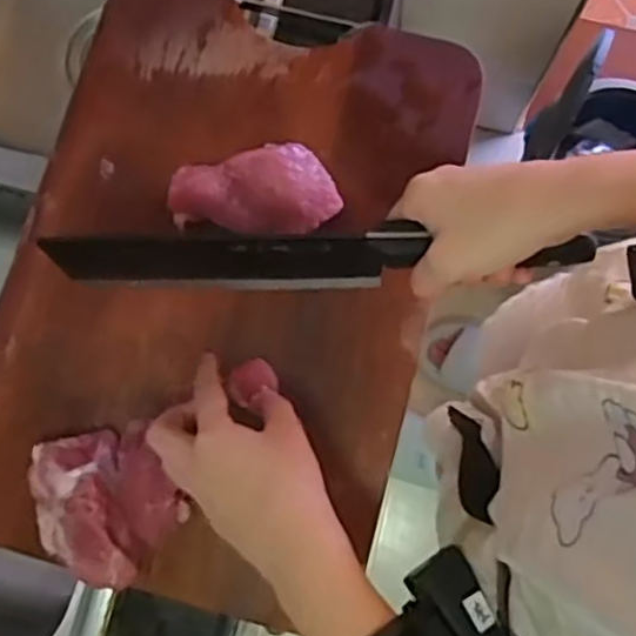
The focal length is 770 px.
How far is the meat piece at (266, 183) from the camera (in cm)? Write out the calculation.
Edge pixels: (166, 199), (343, 201)
Actual span ≈ 11.6 cm
Span in pixels = √((343 − 166)² + (201 − 199)²) = 177 px
Depth = focal length × actual span ÷ span in pixels = 770 × 11.6 ÷ 177 = 50.5 cm
